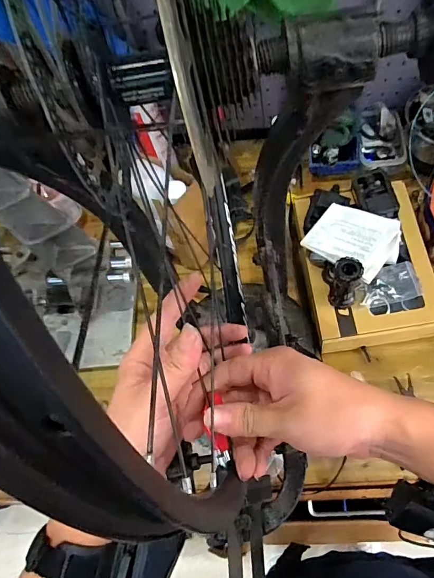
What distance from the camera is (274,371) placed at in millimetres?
262

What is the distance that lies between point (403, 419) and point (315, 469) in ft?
1.571

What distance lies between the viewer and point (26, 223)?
65.0 cm

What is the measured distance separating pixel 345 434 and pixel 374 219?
560 mm

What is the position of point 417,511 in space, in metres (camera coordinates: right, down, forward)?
(0.142, 0.159, 0.239)

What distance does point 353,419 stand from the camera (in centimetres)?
22.7

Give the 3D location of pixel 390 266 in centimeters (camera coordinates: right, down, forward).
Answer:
(32.0, -3.4, 71.0)

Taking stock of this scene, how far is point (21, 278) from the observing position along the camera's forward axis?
0.808m

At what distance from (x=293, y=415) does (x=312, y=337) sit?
1.635ft

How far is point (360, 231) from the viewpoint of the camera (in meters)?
0.695

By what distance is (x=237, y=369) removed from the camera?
28.0 cm

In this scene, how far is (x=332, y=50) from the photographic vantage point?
28.0 cm

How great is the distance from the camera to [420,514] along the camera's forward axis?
0.238m

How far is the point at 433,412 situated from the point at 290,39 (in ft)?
0.819

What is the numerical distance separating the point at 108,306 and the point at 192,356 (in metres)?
0.618

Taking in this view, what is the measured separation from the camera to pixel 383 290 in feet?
2.244

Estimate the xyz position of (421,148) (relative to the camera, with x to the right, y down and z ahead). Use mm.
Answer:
(431, -279, 844)
